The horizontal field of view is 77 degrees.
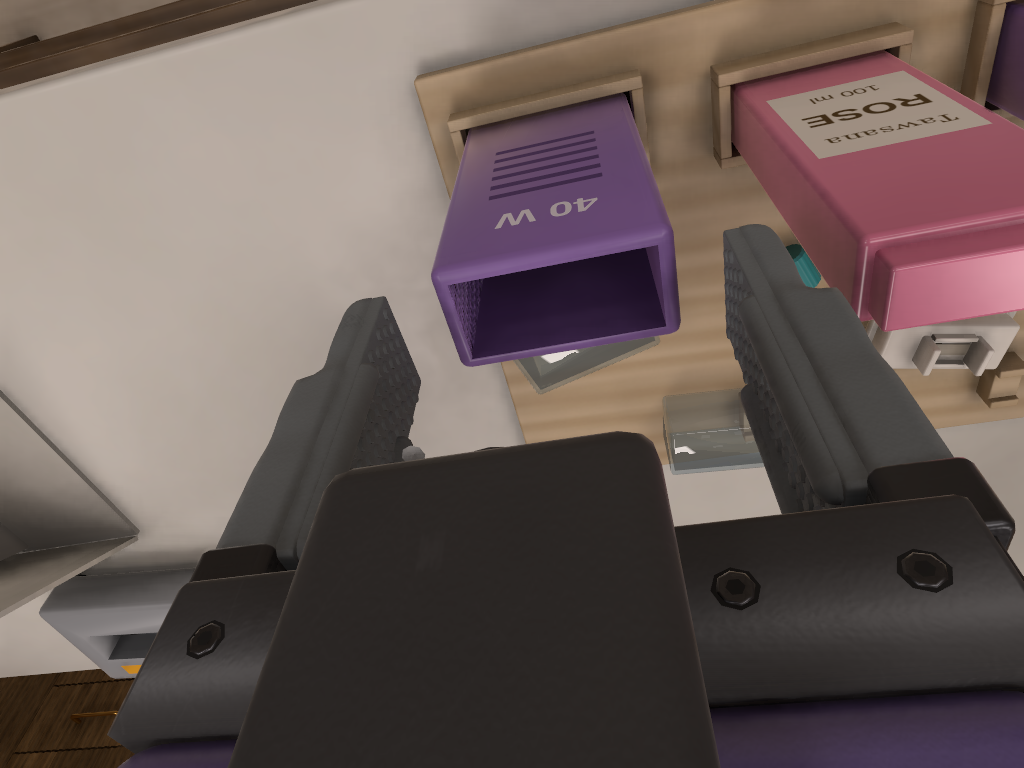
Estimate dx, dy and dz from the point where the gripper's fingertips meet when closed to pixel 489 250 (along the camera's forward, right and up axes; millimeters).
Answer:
(0, -17, 15)

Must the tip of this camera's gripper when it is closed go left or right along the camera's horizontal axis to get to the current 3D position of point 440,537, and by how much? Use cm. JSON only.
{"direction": "left", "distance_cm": 1.7}

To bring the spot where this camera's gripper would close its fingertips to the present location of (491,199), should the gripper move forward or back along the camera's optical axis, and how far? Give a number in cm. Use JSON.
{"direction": "forward", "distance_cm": 2.3}

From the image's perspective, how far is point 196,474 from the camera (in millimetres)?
385

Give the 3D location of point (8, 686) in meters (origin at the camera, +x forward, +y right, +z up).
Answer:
(1.810, -1.423, -0.855)

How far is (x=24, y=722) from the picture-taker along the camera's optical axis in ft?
5.596

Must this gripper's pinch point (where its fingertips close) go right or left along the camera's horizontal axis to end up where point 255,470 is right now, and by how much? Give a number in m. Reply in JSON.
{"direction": "left", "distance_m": 0.057}

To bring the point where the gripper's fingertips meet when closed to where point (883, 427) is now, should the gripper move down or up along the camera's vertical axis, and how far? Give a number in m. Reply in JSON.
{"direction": "down", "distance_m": 0.023}

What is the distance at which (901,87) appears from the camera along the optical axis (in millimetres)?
185

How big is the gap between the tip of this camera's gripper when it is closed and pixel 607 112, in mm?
96

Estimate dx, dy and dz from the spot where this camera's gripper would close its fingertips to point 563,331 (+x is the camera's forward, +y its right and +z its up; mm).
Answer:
(14, 3, -3)

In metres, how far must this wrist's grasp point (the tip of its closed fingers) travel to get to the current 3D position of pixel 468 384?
0.180

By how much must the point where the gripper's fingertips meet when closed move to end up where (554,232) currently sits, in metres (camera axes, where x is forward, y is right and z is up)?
(-0.001, -0.001, 0.019)

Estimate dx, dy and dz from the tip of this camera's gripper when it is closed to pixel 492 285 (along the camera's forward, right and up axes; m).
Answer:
(0.042, -0.017, 0.013)

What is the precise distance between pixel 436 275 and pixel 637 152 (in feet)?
0.236

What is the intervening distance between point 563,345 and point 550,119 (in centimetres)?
10.0

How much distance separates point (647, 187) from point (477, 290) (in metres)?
0.058

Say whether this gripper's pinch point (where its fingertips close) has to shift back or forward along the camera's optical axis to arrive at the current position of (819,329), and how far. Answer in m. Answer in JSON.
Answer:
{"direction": "back", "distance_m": 0.050}

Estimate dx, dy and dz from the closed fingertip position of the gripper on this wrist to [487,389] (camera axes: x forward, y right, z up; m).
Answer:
(0.177, -0.024, -0.020)

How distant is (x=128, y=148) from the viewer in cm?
26.0
